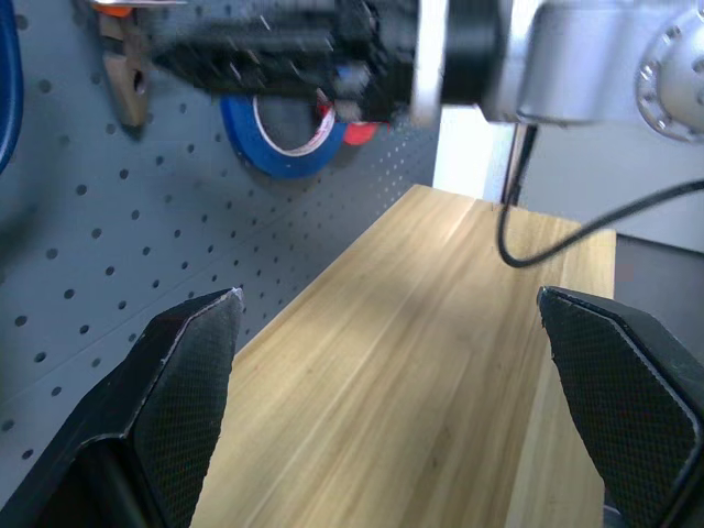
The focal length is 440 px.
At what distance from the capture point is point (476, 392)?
13.06 inches

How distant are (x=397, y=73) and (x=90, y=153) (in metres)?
0.157

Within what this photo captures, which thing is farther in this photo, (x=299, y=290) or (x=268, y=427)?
(x=299, y=290)

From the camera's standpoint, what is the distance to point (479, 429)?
30.5 cm

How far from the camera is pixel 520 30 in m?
0.158

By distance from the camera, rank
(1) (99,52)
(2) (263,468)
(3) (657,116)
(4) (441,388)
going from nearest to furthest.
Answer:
1. (3) (657,116)
2. (1) (99,52)
3. (2) (263,468)
4. (4) (441,388)

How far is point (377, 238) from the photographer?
1.726ft

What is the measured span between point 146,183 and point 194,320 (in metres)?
0.204

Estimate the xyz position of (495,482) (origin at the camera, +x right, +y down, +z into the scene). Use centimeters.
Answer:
(9.1, 13.6, 27.2)

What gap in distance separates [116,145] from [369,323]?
0.248 meters

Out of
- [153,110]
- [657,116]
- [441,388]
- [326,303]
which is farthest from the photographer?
[326,303]

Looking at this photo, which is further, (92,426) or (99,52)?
(99,52)

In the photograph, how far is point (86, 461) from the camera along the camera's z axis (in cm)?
5.6

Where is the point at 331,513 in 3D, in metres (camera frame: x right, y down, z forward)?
(-0.012, 0.146, 0.256)

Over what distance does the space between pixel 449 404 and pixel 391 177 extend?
33.9 centimetres

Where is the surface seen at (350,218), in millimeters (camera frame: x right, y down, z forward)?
(-1, -56, 505)

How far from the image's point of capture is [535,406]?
321 millimetres

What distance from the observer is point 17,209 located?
0.194 m

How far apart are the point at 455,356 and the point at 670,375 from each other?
307 millimetres

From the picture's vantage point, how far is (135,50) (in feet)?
0.689

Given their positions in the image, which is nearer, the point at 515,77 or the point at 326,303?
the point at 515,77

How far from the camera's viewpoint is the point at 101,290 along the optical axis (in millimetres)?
246

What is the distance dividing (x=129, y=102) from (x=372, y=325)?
0.849 feet
